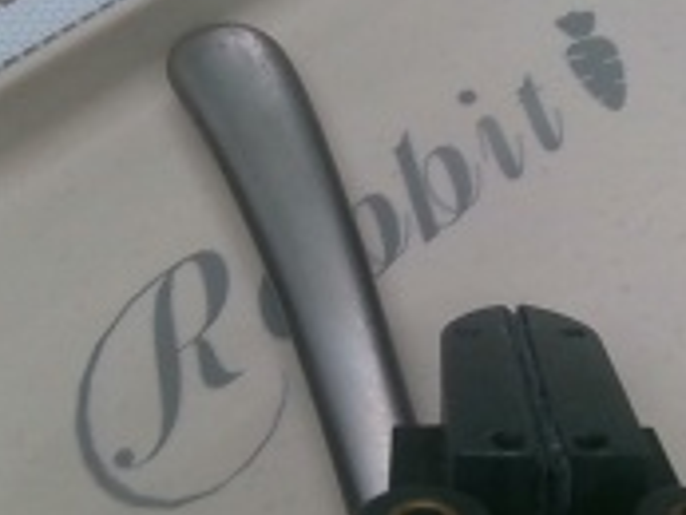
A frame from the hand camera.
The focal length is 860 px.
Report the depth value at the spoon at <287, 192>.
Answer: 12.6 centimeters.
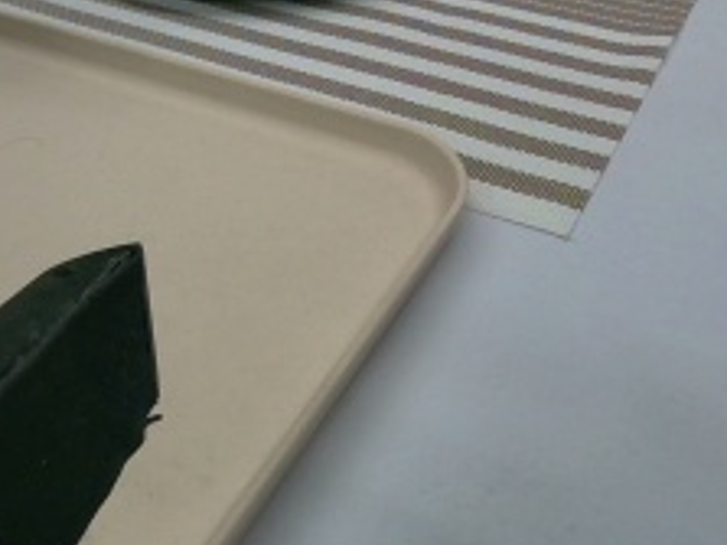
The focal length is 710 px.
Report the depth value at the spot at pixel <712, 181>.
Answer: 23.2 centimeters.
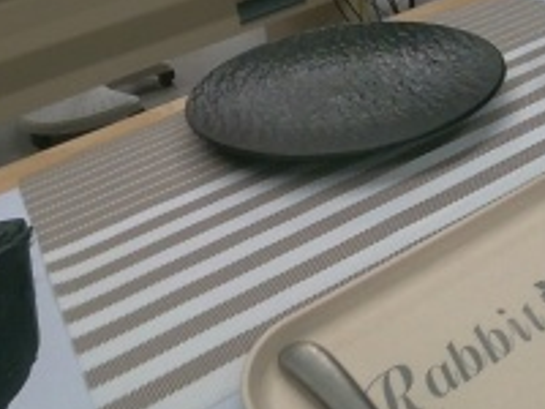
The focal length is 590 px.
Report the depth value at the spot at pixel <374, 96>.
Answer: 39.3 centimeters.
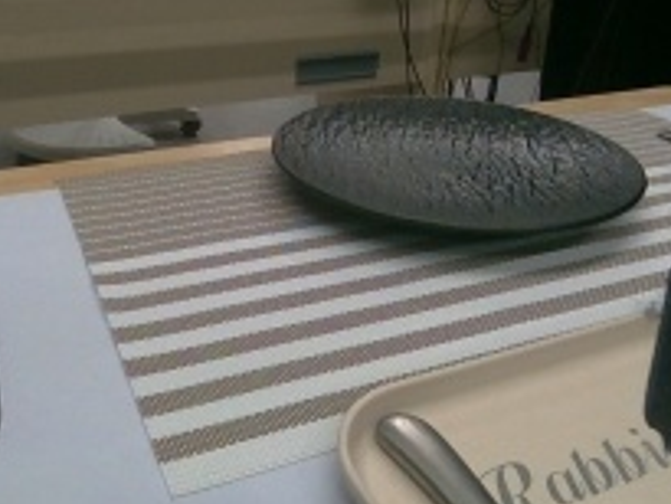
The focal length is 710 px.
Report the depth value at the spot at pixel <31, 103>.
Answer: 133.4 centimeters.
